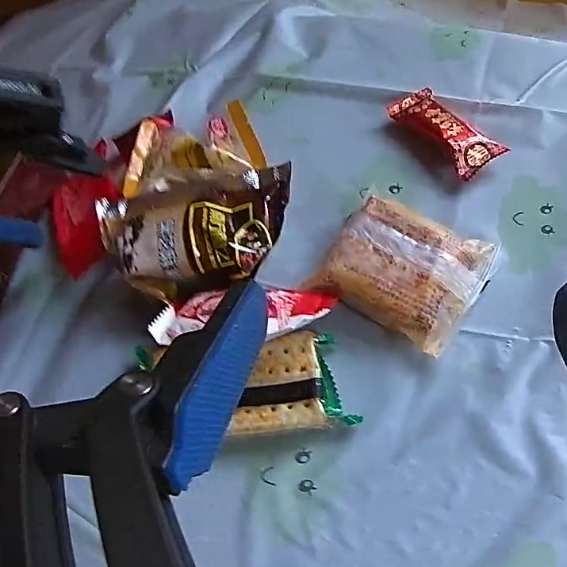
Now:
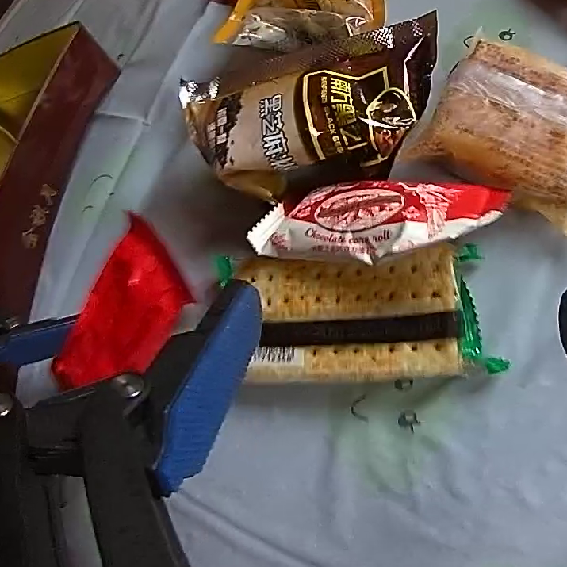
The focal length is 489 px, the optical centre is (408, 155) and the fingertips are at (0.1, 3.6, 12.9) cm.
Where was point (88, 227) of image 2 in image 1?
[32, 314]
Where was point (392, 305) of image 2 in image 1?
[272, 377]
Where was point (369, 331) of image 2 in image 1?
[256, 397]
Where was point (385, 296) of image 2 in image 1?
[265, 371]
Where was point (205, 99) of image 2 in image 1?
[116, 216]
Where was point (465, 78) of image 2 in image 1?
[355, 227]
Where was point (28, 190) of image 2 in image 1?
out of view
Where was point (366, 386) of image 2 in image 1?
[265, 449]
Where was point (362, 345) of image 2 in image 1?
[251, 407]
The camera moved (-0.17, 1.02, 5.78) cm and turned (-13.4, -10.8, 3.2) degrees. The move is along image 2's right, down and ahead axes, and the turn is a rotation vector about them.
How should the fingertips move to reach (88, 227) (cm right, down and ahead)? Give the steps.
In image 1: (32, 314)
Lens distortion: too large to triangulate
Depth by eye ≈ 24.0 cm
Right of the camera ≈ -18.8 cm
Down from the camera ≈ 4.2 cm
Offset = (right, down, depth) - fingertips = (-18.8, 4.2, 24.0) - (0.1, 3.6, 12.9) = (-18.9, 0.6, 11.1) cm
Would closing now pinch that exact spot? no
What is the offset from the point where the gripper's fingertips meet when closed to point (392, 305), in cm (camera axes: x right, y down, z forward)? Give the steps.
In image 1: (272, 377)
Lens distortion: too large to triangulate
Depth by eye ≈ 16.4 cm
Right of the camera ≈ -0.6 cm
Down from the camera ≈ 5.2 cm
Offset = (right, down, depth) - fingertips = (-0.6, 5.2, 16.4) - (0.1, 3.6, 12.9) = (-0.7, 1.6, 3.5) cm
Would closing now pinch that exact spot? no
